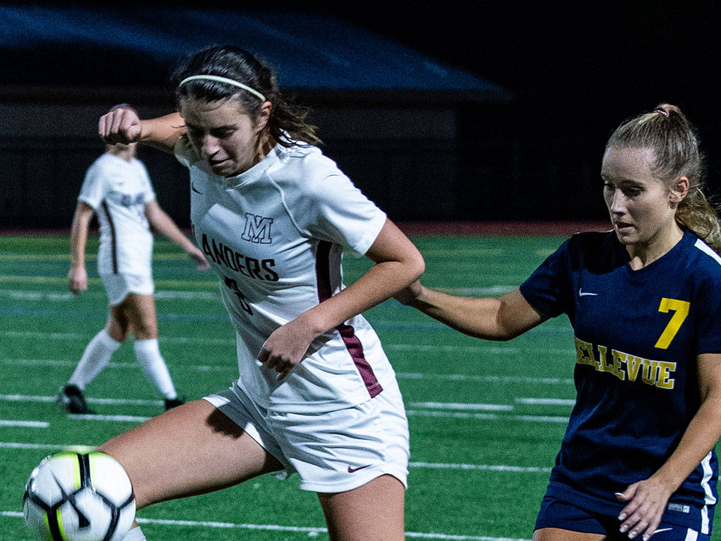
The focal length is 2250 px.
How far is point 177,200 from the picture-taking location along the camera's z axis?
58910mm

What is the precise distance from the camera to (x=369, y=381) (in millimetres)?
7004

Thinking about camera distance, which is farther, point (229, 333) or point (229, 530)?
point (229, 333)

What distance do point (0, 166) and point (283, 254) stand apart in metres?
52.4

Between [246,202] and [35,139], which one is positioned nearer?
[246,202]

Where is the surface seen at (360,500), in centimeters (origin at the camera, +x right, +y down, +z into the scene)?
(0, 70, 682)

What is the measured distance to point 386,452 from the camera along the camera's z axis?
6926 millimetres

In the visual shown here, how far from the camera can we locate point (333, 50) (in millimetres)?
67251

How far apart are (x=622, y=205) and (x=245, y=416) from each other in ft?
5.67

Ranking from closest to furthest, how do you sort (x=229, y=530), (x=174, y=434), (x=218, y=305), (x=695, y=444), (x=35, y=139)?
(x=695, y=444) → (x=174, y=434) → (x=229, y=530) → (x=218, y=305) → (x=35, y=139)

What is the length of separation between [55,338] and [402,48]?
4692cm

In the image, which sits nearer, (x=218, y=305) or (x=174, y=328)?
(x=174, y=328)

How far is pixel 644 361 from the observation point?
620 centimetres

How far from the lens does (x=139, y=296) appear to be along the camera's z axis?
15.5 metres

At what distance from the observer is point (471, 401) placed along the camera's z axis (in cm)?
1686

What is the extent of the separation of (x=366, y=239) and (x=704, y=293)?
1.02m

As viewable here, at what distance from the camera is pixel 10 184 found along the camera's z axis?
192 ft

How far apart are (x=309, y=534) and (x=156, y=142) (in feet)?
11.6

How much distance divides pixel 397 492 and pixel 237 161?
3.75ft

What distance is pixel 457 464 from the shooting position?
43.2ft

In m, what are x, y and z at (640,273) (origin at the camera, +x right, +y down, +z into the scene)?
(0.79, 0.01, 6.36)

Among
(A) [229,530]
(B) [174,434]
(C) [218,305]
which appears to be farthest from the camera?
(C) [218,305]

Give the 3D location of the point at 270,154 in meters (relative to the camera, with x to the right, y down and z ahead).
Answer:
(-0.27, -0.35, 6.74)
